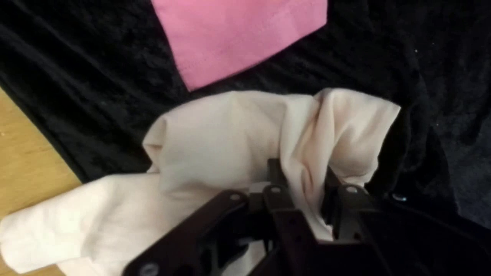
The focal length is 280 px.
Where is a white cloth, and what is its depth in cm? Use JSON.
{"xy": [212, 141], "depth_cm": 15.0}
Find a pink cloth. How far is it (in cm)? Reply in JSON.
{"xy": [225, 33], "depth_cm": 15.1}
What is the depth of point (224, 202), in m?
0.116
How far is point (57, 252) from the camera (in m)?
0.175
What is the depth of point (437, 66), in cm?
17.1
